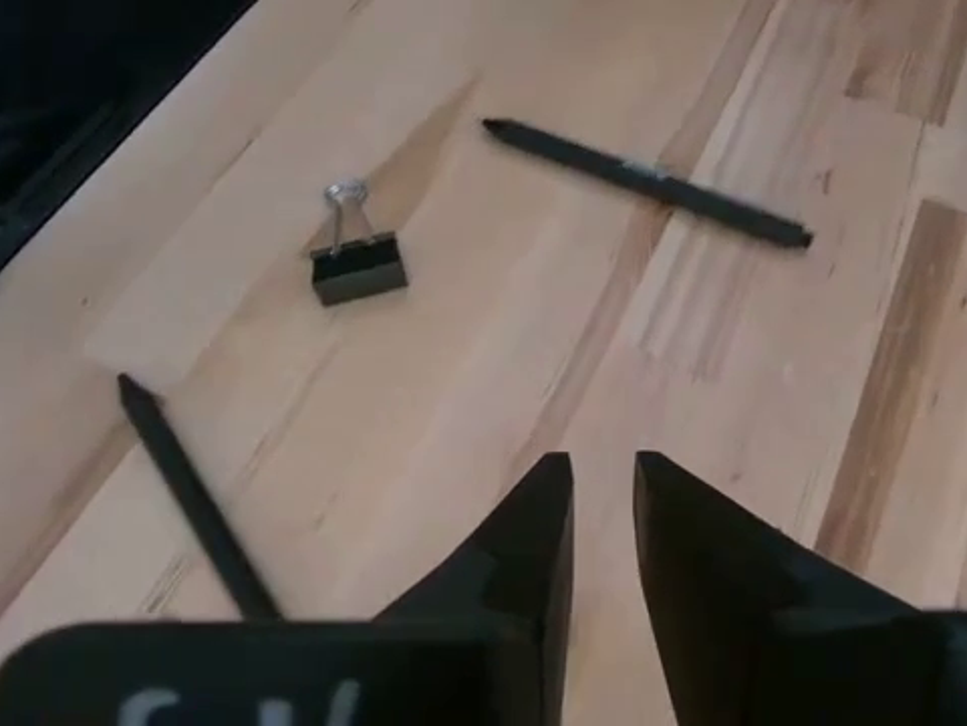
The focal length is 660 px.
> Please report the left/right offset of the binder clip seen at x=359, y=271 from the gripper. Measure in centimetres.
Maybe 7.8 cm left.
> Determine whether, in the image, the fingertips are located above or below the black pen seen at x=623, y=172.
In the image, the fingertips are below the black pen seen at x=623, y=172.
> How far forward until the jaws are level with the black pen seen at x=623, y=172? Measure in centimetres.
It's 17.3 cm.
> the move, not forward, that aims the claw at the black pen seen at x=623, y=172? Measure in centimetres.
That's 1.9 cm right and 3.5 cm up.
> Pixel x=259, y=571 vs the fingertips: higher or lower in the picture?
Pixel x=259, y=571 is lower in the picture.
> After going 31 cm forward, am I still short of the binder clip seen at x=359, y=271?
No.
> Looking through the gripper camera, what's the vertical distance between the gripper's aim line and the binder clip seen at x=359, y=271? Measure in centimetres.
Offset is 0.4 cm up.
